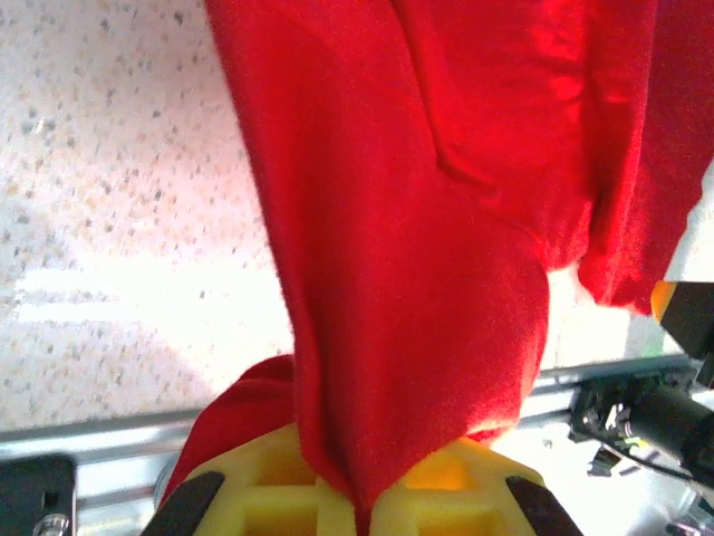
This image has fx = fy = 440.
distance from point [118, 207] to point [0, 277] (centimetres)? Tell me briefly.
The distance separating point [118, 207] and point [0, 277] is roughly 5.5 centimetres.
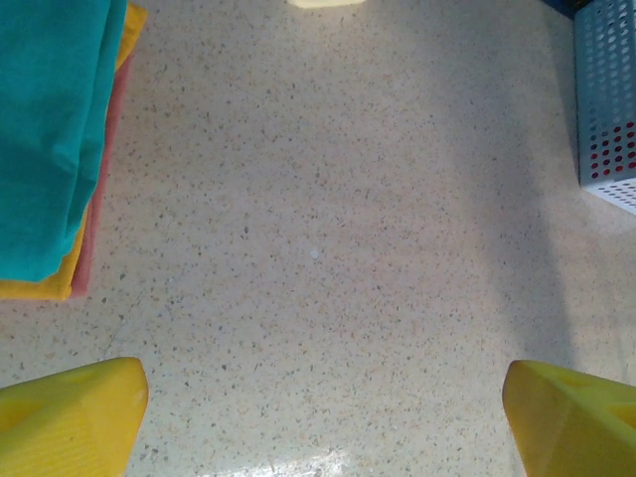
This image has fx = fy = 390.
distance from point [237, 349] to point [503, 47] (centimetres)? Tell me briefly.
The distance separating point [237, 349] and point [503, 47] is roughly 51.8 centimetres.
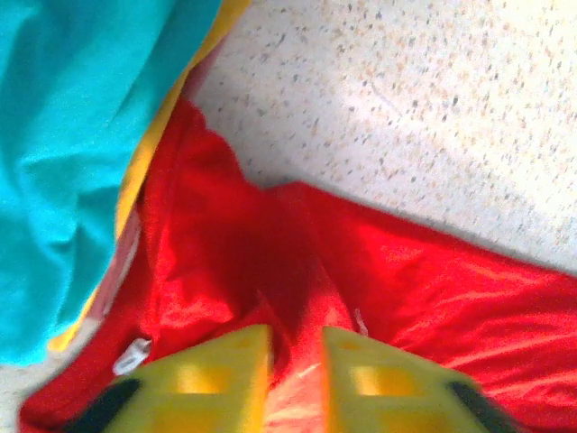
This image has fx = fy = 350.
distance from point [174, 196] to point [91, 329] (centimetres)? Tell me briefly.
The distance separating point [174, 196] and point [91, 329] is roughly 10.3 centimetres.
